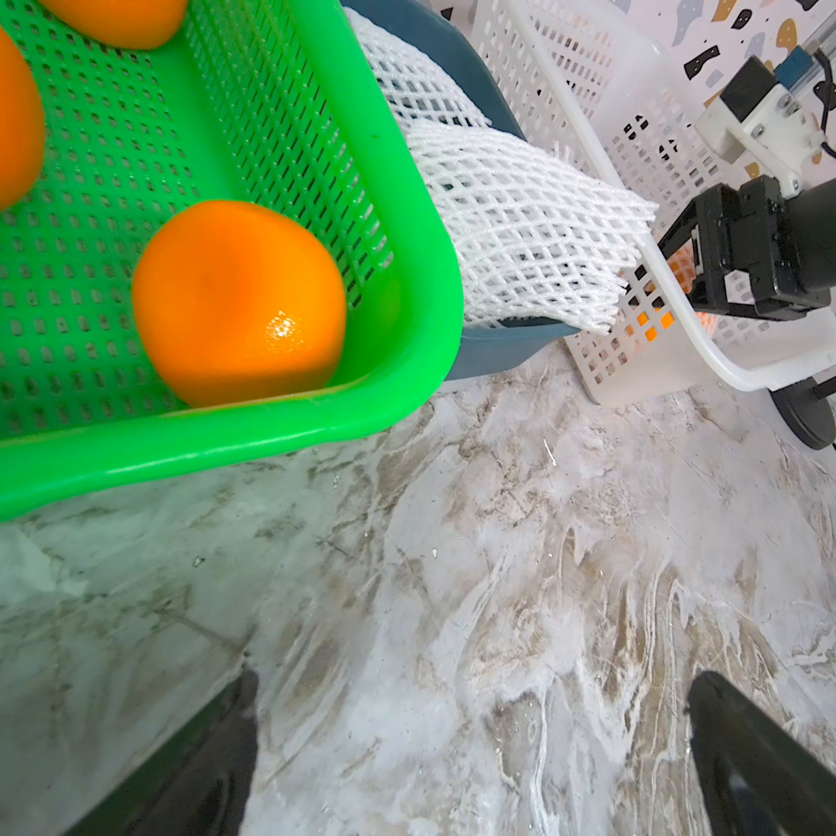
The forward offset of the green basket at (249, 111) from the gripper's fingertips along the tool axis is 201 mm.
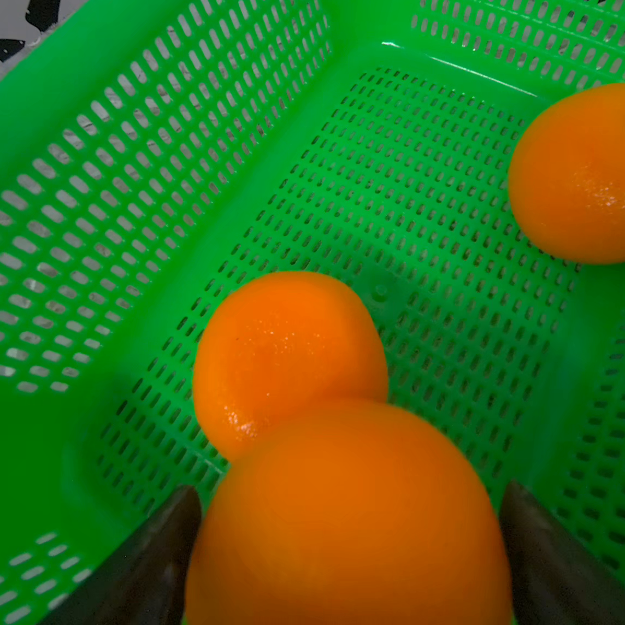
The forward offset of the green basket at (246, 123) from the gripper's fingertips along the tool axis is 159 mm.
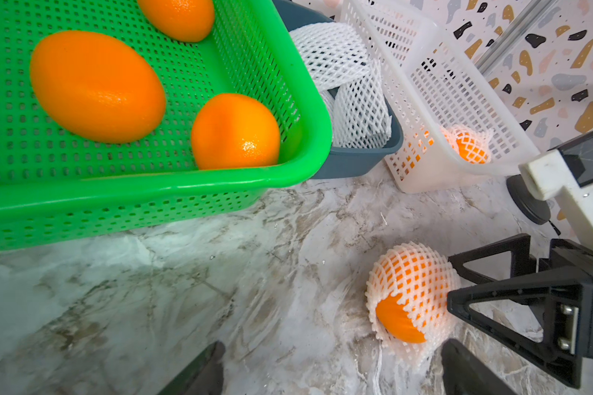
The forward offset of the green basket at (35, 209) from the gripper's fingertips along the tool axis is 23 mm.
